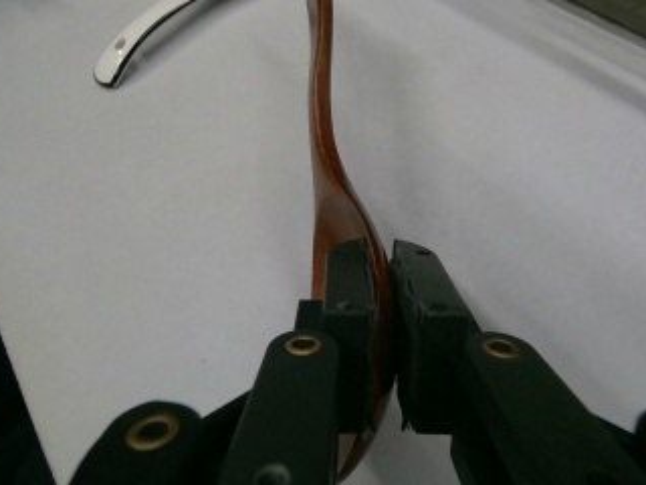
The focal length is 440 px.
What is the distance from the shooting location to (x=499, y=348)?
7.1cm

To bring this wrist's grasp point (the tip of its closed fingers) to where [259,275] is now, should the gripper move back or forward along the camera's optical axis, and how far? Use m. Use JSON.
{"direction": "forward", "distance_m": 0.035}

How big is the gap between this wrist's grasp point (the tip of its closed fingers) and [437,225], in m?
0.05

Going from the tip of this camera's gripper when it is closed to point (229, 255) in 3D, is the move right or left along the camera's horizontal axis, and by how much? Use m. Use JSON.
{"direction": "left", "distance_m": 0.044}

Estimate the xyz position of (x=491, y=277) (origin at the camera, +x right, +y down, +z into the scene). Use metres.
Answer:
(0.052, 0.011, 0.134)

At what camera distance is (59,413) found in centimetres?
13.5

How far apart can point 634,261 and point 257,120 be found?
145mm

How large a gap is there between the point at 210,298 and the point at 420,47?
0.454 ft

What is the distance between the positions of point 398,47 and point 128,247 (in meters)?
0.14

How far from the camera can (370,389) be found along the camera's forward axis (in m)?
0.08

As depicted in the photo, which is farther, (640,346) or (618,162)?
(618,162)

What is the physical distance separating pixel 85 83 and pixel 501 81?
19.2 centimetres

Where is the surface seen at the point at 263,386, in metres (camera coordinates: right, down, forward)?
(-0.008, 0.020, 0.061)

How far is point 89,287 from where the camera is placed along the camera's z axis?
0.510ft

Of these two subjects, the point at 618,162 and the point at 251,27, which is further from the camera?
the point at 251,27

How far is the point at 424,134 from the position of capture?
0.17 meters

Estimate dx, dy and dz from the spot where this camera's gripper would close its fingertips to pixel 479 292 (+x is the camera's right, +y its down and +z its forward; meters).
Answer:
(0.036, 0.006, 0.020)

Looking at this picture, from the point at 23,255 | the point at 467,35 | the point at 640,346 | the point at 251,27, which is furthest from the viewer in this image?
the point at 251,27

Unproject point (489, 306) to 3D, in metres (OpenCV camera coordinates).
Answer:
(0.050, 0.019, 0.130)

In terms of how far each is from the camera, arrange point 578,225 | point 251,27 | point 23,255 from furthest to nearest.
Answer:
point 251,27, point 23,255, point 578,225

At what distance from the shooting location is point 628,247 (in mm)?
132

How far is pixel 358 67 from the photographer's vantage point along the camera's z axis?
19.0cm

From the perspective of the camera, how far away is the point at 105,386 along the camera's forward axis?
5.36 inches

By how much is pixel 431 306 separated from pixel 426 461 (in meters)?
0.06

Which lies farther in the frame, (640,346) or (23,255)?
(23,255)

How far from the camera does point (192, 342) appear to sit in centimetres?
13.9

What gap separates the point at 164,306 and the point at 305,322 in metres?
0.08
